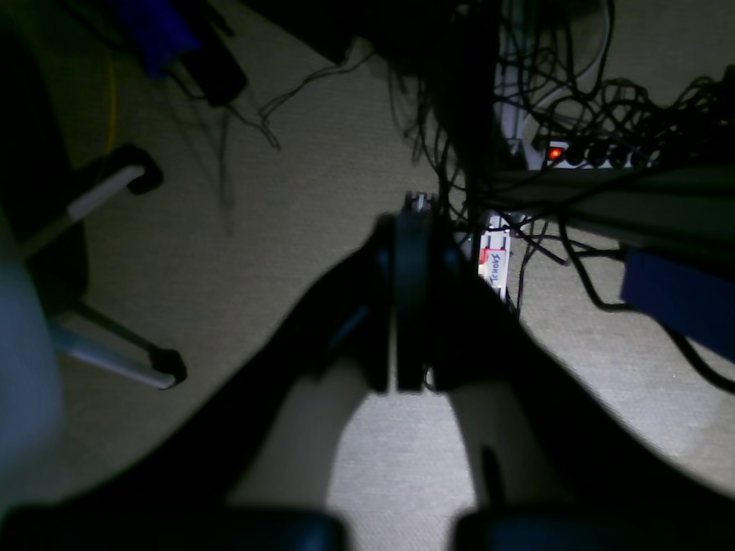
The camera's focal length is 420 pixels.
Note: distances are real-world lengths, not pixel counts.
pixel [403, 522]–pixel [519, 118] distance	95.4 cm
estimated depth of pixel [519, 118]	72.4 cm
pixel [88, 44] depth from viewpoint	84.5 cm
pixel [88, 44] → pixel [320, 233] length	55.7 cm
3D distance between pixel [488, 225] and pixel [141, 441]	90.9 cm
